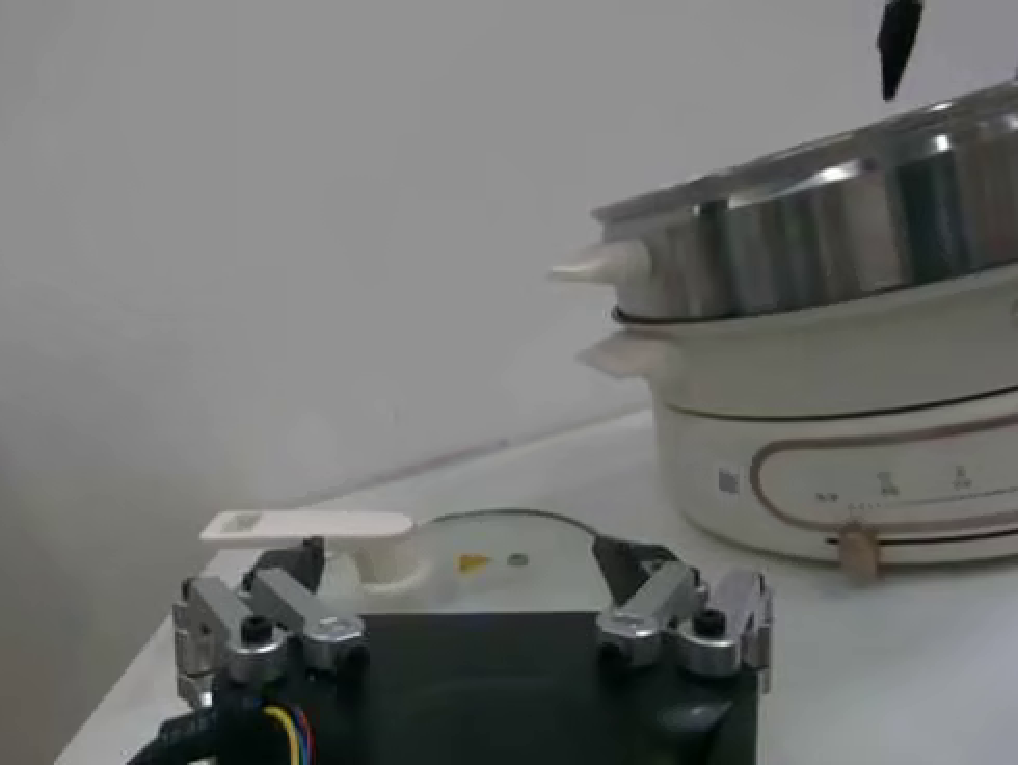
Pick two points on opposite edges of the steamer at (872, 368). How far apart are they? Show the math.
True size ~ 21.0 cm
Endpoints: (811, 142), (925, 563)
Size in the image = sqrt((925 - 811)**2 + (563 - 142)**2) = 436 px
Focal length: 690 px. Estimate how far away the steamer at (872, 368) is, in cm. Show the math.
Depth = focal length * true size / size in the image = 690 * 21.0 / 436 = 33.2 cm
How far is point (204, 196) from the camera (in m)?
0.73
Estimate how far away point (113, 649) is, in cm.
87.0
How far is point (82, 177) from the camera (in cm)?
73.7
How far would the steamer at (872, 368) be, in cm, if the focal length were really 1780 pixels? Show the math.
Depth = focal length * true size / size in the image = 1780 * 21.0 / 436 = 85.7 cm
